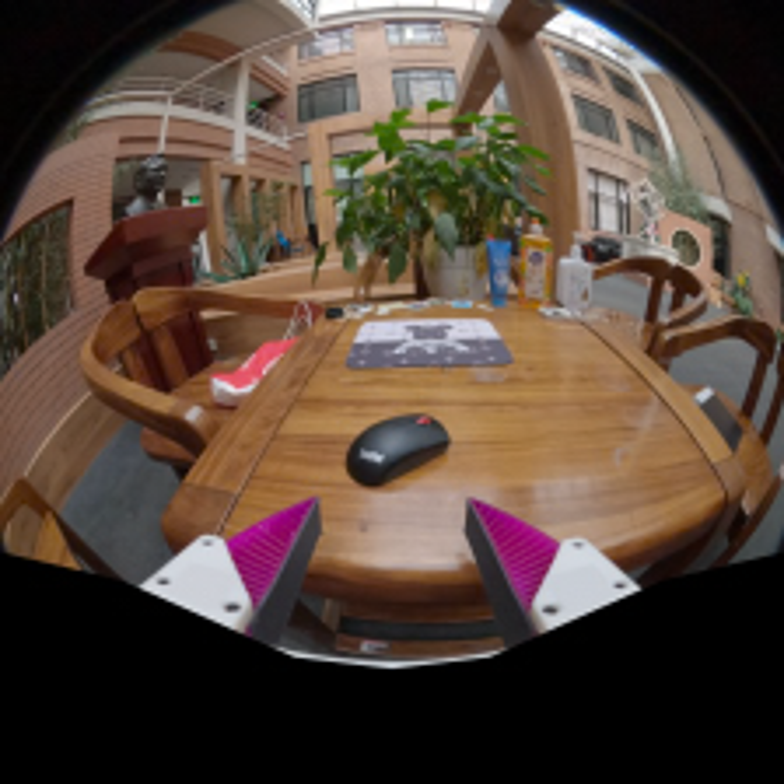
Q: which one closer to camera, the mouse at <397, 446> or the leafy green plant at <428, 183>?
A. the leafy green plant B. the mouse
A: B. the mouse
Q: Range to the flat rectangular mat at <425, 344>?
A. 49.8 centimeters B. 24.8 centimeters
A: A. 49.8 centimeters
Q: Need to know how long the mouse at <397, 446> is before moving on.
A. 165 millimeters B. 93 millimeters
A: B. 93 millimeters
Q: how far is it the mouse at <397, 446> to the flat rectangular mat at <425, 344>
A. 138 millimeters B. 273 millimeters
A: B. 273 millimeters
